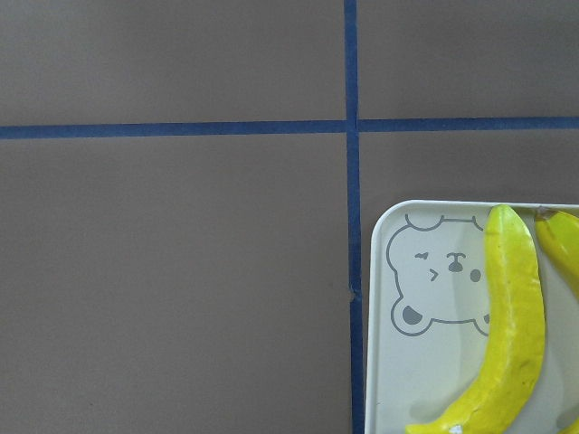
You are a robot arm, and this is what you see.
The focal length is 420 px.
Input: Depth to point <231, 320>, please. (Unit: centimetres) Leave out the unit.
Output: 34.1
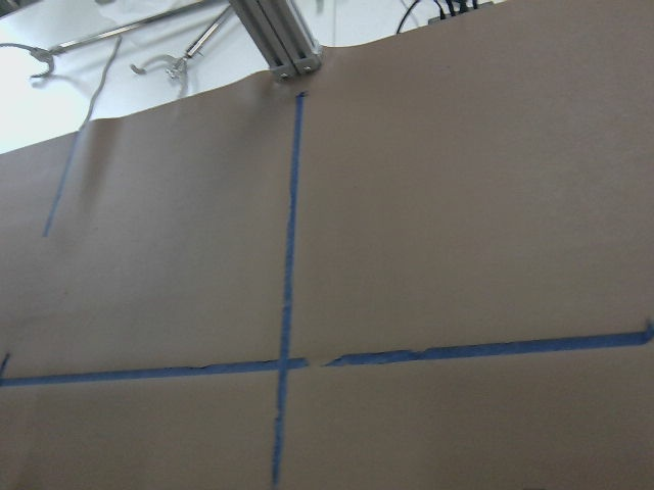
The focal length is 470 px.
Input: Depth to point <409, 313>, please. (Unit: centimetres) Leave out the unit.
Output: 42.7
